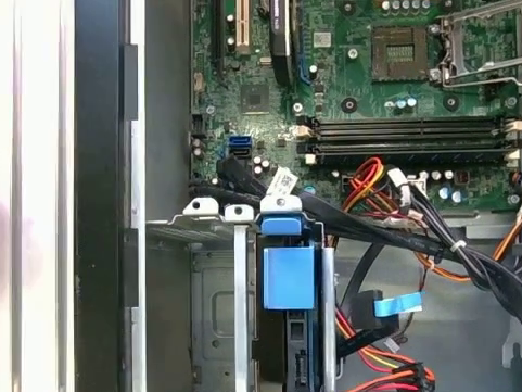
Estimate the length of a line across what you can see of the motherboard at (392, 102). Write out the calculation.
Real size ≈ 24.3 cm
Opposite edges: (192, 102), (519, 102)
Size in pixels = 519 - 192 = 327 px
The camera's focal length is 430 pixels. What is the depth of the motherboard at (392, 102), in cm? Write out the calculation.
Depth = focal length × real size / size in pixels = 430 × 24.3 / 327 = 32.0 cm
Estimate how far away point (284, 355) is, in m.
0.185
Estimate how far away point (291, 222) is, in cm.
17.8
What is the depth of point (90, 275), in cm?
16.9
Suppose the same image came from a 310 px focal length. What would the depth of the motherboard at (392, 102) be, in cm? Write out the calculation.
Depth = focal length × real size / size in pixels = 310 × 24.3 / 327 = 23.0 cm
